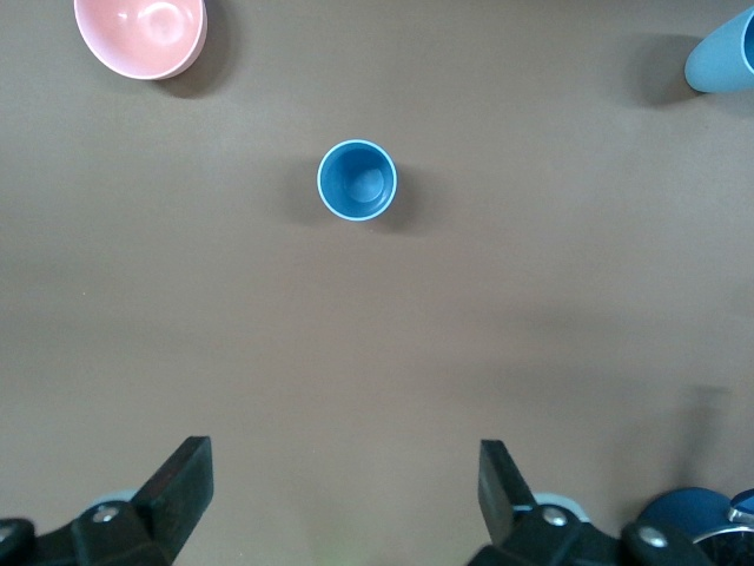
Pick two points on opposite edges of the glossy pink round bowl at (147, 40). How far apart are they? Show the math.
Real size ≈ 12.5 cm
Edges: (85, 40), (204, 40)
Apparent size = 204 - 85 = 119 px
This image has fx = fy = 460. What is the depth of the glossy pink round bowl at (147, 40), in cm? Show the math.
Depth = focal length × real size / apparent size = 460 × 12.5 / 119 = 48.3 cm
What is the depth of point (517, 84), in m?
0.523
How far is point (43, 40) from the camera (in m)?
0.530
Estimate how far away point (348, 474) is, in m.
0.636
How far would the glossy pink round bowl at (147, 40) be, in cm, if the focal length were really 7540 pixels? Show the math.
Depth = focal length × real size / apparent size = 7540 × 12.5 / 119 = 792.0 cm
